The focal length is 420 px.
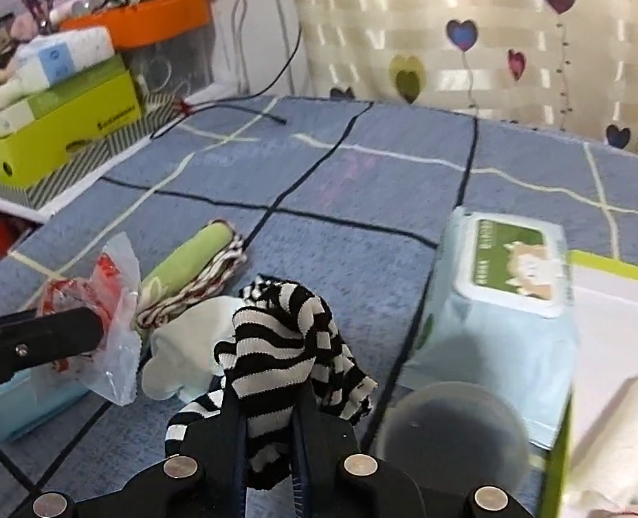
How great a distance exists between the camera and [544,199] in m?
0.397

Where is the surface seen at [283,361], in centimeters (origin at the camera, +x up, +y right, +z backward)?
(-2.6, -0.9, -10.4)

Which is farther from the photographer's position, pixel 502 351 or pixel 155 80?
pixel 155 80

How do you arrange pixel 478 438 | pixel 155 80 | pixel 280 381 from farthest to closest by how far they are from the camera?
pixel 155 80 > pixel 478 438 > pixel 280 381

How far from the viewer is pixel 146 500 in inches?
2.44

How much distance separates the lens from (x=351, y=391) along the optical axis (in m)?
0.125

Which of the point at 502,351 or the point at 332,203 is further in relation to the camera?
the point at 332,203

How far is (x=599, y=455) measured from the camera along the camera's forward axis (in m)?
0.166

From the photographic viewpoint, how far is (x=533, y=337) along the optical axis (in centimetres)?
19.5

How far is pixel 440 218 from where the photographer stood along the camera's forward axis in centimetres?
37.8

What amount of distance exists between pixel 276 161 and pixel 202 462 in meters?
0.435

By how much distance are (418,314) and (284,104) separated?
0.464 meters

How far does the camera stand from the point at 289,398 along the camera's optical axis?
10.0cm

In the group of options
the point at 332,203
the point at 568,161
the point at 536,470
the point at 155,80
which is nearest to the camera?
the point at 536,470

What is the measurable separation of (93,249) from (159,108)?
350 millimetres

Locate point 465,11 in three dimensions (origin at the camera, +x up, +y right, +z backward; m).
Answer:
(0.345, 0.216, -0.496)

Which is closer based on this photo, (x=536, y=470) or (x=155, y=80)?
(x=536, y=470)

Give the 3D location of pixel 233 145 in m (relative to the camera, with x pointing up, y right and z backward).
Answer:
(0.148, -0.108, -0.524)

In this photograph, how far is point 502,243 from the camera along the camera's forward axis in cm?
24.7

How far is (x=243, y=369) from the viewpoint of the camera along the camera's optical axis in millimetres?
99

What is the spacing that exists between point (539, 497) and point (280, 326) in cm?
19.1

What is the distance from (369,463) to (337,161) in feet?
1.387

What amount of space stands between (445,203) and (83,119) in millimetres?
547
